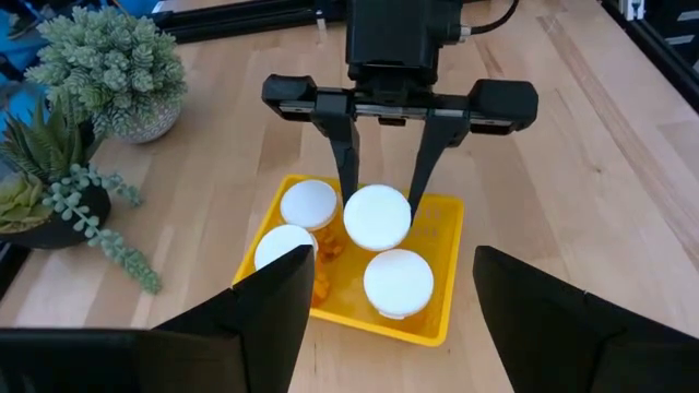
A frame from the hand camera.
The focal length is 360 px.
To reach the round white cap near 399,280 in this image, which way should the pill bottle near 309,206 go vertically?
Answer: Down.
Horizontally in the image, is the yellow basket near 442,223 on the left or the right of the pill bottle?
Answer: Right.
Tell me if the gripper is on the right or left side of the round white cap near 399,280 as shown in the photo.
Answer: Left.
